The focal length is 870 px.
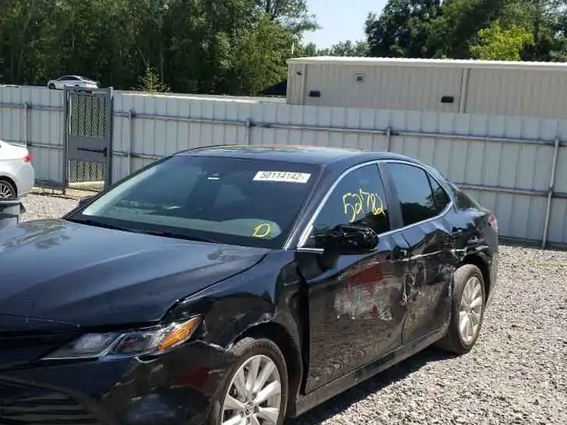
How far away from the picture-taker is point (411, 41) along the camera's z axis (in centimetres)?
7784

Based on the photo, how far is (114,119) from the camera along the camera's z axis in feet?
52.4

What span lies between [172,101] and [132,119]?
88 centimetres

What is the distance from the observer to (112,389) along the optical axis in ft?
11.7

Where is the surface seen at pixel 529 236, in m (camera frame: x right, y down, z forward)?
(3.62, 0.36, 13.08)

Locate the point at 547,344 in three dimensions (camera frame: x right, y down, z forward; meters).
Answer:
(2.20, 1.11, 7.38)

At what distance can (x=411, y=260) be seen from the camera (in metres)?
5.60

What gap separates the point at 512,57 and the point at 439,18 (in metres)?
18.6

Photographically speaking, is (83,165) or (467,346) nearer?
(467,346)

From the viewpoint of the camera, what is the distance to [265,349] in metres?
4.18

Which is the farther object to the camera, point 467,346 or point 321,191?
point 467,346

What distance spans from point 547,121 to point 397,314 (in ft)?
26.5

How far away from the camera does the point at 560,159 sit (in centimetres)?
1273

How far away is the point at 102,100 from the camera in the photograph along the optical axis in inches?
631

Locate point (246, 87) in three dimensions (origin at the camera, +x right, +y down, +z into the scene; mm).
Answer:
(-2217, -7417, 51786)

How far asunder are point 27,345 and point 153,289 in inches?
24.4

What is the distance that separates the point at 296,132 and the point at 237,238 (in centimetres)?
971

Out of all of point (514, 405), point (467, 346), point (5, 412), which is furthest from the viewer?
point (467, 346)

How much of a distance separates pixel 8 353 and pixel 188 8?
5140 centimetres

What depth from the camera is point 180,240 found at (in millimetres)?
4711

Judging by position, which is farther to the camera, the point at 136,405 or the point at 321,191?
the point at 321,191

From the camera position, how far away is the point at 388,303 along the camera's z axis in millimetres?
5344

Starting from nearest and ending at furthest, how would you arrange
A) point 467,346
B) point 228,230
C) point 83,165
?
point 228,230
point 467,346
point 83,165
